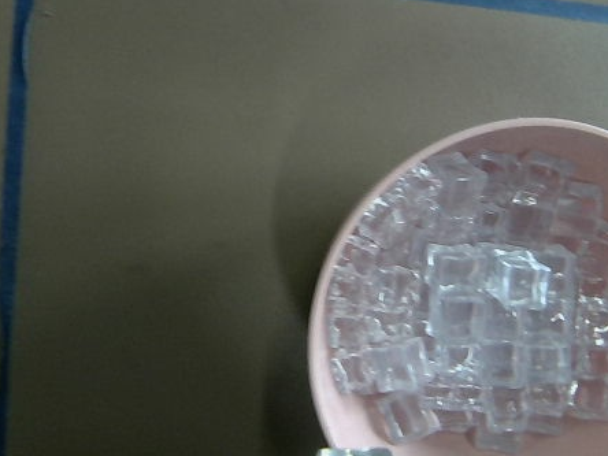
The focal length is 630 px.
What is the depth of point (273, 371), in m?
0.38
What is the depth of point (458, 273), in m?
0.32
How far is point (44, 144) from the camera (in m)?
0.35
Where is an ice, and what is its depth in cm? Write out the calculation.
Position in the image: (408, 422)
Edges: (384, 423), (425, 409)
Apparent size = √((425 − 384)² + (423 − 409)²) = 43 px
Real size ≈ 2.3 cm
Depth = focal length × real size ÷ apparent size = 630 × 2.3 ÷ 43 = 33.7 cm
